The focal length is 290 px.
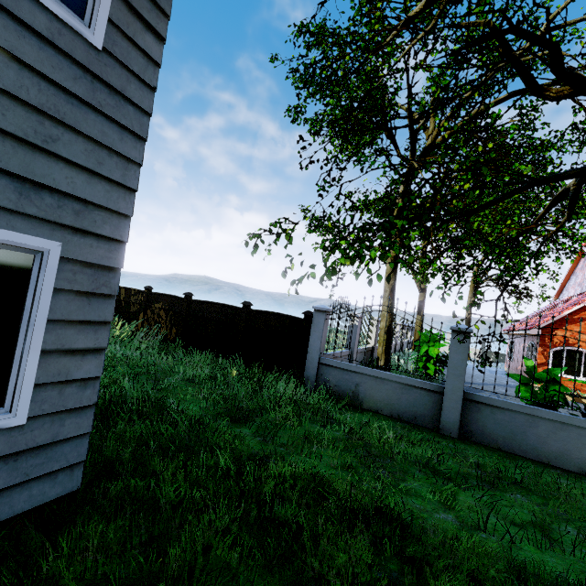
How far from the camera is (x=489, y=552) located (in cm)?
285

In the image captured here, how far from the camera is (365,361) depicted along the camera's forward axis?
12.9 meters

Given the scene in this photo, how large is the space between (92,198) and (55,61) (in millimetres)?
952

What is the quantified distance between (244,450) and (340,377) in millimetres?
4139

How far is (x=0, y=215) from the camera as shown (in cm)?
198

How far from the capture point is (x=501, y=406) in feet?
19.2

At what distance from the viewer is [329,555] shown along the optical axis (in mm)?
2584

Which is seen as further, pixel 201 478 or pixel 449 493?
pixel 449 493

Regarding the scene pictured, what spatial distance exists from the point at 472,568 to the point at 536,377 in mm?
6076

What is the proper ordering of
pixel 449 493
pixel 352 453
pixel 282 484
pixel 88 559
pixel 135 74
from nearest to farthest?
pixel 88 559
pixel 135 74
pixel 282 484
pixel 449 493
pixel 352 453

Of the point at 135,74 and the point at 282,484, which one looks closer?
the point at 135,74

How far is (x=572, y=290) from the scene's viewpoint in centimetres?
2111

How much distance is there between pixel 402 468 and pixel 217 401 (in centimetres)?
349

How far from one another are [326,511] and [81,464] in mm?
2435

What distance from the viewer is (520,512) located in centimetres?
371

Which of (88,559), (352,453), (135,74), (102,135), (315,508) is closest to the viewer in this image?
(88,559)

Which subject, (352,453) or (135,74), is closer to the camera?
(135,74)

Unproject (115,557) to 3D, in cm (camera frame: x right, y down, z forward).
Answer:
(-131, 195, 217)

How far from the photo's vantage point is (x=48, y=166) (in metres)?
2.18

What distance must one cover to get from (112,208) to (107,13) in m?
1.55

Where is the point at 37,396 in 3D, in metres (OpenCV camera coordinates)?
(-1.98, 0.80, 2.28)

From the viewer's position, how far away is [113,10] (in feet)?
8.00

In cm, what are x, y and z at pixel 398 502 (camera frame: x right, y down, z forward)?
(123, 243, 340)
